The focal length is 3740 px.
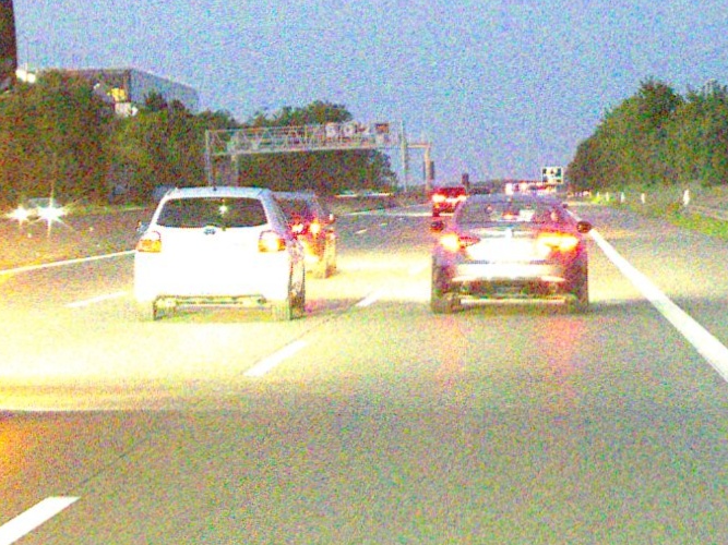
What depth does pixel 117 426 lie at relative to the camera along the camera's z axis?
76.0 feet

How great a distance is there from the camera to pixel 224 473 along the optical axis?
1923 centimetres

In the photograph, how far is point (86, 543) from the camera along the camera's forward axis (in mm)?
15744

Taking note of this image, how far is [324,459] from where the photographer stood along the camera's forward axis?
66.5 feet

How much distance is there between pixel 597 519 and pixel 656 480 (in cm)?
222

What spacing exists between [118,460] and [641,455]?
2.97m

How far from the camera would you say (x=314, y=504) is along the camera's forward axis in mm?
17690

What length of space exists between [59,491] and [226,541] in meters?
2.81

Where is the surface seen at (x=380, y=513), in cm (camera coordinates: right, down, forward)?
(7, 110, 1720)

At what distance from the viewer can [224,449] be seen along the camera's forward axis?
69.1 ft

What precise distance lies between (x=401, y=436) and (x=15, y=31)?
3393mm

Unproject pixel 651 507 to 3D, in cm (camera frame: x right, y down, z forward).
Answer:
(135, 110, 1756)

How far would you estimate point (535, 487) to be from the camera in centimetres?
1869

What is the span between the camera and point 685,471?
1947 cm

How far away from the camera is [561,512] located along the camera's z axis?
56.5ft

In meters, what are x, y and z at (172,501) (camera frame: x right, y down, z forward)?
(-0.89, 1.07, 17.61)
